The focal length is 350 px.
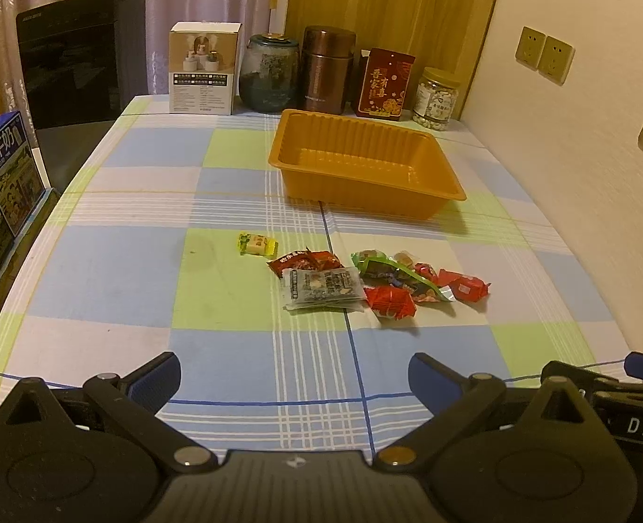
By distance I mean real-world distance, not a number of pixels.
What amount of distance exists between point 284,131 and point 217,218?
0.18m

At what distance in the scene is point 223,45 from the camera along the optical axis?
21.86 inches

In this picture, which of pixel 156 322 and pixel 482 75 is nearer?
pixel 156 322

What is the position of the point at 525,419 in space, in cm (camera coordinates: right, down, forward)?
(4.8, 3.6, 6.6)

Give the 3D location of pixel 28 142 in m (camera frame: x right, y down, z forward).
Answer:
(-0.807, -0.342, 0.679)

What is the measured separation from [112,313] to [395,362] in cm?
28.9

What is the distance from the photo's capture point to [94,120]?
768 mm

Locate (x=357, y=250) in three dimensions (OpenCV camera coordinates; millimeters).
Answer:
(45, -14, 435)

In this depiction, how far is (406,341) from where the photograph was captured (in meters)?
0.35

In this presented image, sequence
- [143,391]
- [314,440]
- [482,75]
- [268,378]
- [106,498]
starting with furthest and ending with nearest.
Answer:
[482,75]
[268,378]
[314,440]
[143,391]
[106,498]

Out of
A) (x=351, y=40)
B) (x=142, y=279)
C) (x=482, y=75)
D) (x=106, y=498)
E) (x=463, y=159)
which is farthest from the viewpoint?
(x=482, y=75)

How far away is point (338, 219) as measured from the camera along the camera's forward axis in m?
0.47

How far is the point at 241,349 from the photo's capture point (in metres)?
0.31

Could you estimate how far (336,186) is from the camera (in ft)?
1.49

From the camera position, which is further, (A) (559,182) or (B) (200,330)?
(A) (559,182)

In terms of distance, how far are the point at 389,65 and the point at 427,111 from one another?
153mm

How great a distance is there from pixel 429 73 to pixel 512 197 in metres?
0.35

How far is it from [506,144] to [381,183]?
49.1 centimetres

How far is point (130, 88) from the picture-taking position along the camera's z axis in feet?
2.48

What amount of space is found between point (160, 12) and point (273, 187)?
1199 mm

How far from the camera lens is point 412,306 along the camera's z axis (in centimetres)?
33.0

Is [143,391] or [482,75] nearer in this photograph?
[143,391]

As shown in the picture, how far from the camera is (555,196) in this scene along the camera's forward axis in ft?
1.90
